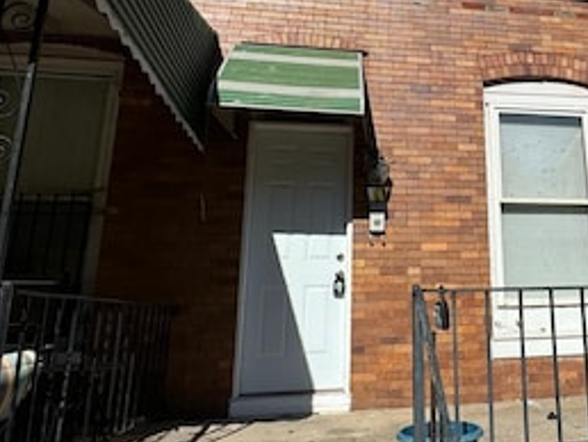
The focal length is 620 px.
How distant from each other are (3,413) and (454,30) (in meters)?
4.55

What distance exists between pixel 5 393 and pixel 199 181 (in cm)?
251

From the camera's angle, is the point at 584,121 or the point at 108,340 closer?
the point at 108,340

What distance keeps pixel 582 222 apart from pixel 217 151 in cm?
339

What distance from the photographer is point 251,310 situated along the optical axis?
554 centimetres

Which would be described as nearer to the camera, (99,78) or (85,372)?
(85,372)

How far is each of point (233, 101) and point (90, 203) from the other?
5.43ft

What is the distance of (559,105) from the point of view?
18.4 ft

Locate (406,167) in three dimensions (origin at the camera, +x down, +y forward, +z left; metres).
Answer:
(-0.49, 5.51, -1.03)

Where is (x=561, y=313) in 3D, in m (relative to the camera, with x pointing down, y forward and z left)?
(0.85, 5.33, -2.44)

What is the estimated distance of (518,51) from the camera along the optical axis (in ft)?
18.7

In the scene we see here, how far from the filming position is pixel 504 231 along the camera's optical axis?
5.48 meters

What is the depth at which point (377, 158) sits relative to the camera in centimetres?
547

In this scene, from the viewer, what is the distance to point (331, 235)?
5.62m

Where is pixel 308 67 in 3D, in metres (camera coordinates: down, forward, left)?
(-1.27, 5.18, -0.16)

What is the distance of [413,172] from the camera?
217 inches

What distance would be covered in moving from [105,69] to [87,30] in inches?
13.9

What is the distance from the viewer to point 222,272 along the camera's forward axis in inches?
217

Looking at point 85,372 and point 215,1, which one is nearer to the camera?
point 85,372

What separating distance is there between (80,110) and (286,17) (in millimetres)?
1927

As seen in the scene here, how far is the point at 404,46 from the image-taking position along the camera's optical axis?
5.75m
